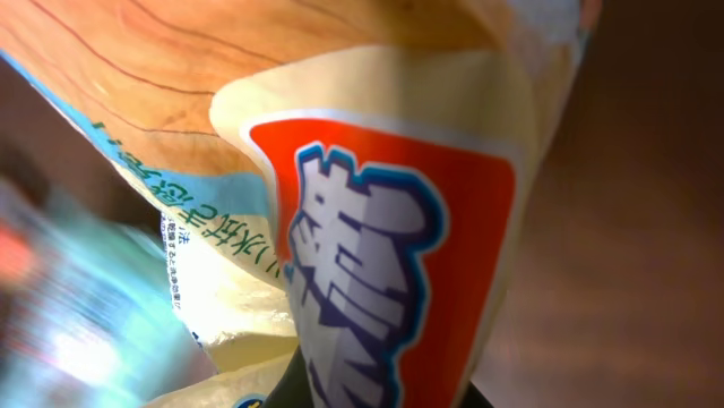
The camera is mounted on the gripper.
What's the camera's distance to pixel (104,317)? 14.8 centimeters
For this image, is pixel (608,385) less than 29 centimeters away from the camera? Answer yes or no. yes
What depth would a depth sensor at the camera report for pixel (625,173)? 14.7 centimeters
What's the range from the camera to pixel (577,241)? 15.2 centimeters
